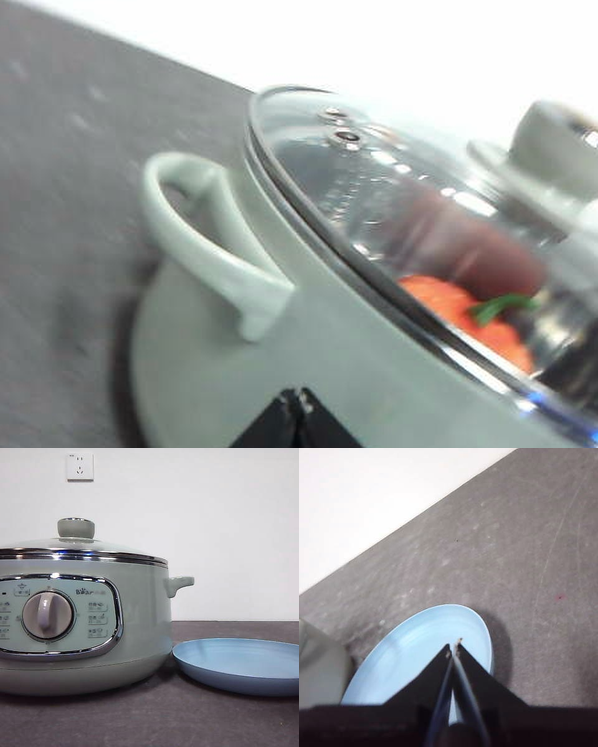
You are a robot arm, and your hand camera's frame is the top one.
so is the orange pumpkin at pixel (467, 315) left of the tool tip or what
No
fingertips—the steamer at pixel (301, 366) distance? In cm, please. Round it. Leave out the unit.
5
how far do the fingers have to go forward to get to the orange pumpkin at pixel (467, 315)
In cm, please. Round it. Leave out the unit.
15
